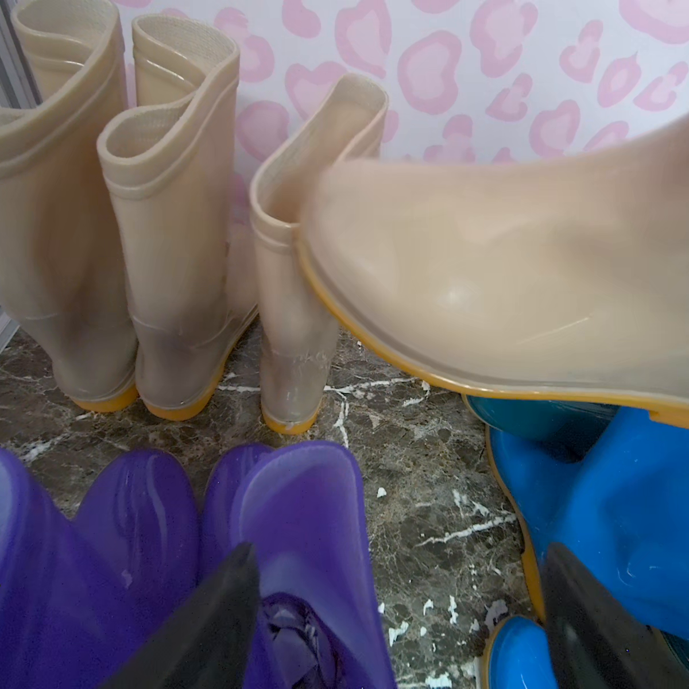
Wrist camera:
Question: to reach the beige boot near (10, 163) the gripper should move how much each direction in its frame
Answer: left by 16.0 centimetres, then up by 7.8 centimetres, then forward by 11.2 centimetres

